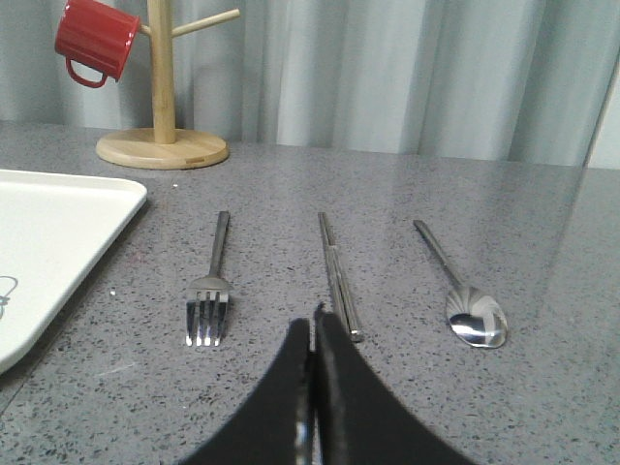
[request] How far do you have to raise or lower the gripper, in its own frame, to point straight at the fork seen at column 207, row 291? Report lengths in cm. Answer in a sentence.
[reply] Go 6.9 cm down.
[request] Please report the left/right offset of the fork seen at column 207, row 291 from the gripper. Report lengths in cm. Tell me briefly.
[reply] Roughly 6.4 cm to the left.
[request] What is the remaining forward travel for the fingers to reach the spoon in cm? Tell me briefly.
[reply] Looks like 15.9 cm.
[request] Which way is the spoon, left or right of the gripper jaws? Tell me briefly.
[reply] Looks like right.
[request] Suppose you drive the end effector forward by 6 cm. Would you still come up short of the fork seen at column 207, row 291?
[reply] yes
